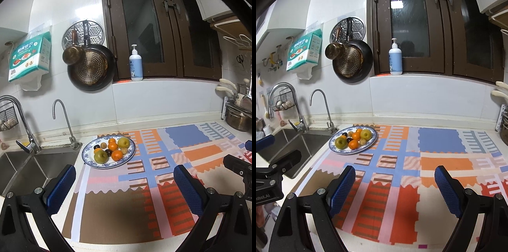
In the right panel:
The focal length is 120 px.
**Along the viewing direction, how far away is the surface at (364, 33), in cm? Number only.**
44.4

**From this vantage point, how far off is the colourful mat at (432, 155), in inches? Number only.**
14.8

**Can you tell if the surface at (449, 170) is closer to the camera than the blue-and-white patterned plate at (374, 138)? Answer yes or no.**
Yes

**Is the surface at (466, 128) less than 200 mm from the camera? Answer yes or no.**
No

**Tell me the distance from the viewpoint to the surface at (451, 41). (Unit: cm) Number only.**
40.8

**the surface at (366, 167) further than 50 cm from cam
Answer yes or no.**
No

